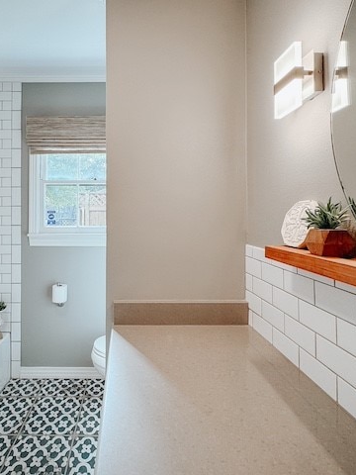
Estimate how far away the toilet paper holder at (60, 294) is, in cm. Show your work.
Opposite edges: (59, 282), (59, 306)
Actual size ≈ 20.9 cm
Size in the image = 306 − 282 = 24 px
Focal length ≈ 320 px
Depth = focal length × actual size ÷ size in the image = 320 × 20.9 ÷ 24 = 278.7 cm
